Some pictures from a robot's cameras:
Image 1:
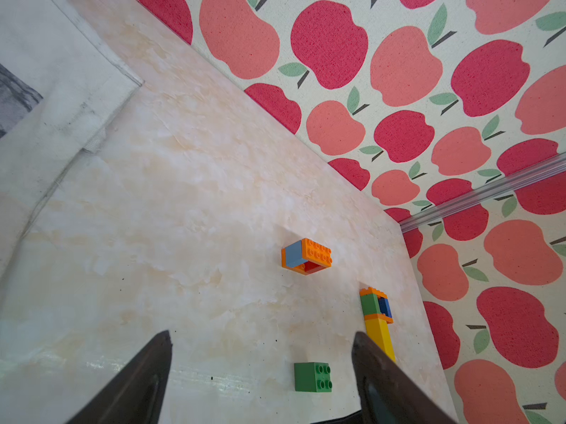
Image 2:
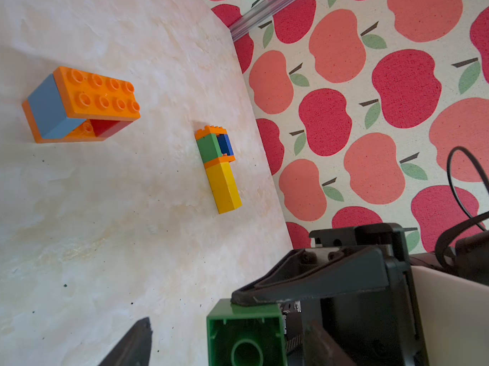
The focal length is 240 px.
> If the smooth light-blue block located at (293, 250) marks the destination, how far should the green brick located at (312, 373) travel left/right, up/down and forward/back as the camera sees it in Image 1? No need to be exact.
left: 2 cm; up: 14 cm; forward: 8 cm
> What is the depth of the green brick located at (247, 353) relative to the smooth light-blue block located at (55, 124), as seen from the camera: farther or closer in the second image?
closer
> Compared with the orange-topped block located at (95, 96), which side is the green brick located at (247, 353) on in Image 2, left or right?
right
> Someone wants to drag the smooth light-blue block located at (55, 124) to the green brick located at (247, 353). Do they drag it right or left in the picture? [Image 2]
right
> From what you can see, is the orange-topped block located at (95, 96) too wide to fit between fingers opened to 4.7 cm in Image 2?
no
